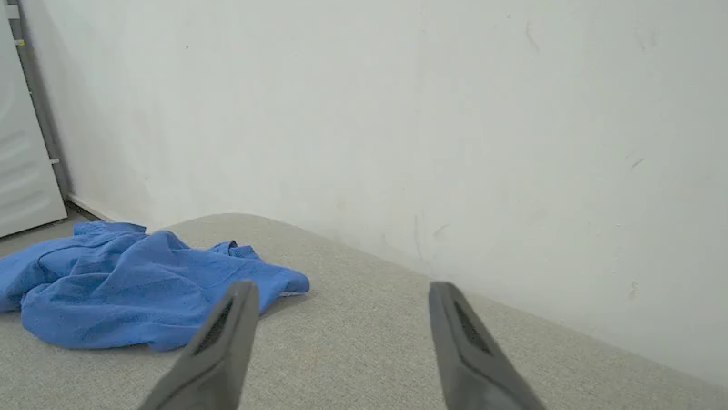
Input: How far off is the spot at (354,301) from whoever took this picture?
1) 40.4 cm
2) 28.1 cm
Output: 1
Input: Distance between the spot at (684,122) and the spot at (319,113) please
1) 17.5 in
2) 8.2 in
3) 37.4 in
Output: 1
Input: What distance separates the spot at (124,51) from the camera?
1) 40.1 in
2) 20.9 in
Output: 1
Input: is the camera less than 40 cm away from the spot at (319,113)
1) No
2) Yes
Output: 1
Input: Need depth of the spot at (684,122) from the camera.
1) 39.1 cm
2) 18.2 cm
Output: 1
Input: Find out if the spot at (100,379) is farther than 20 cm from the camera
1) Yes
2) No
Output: 1
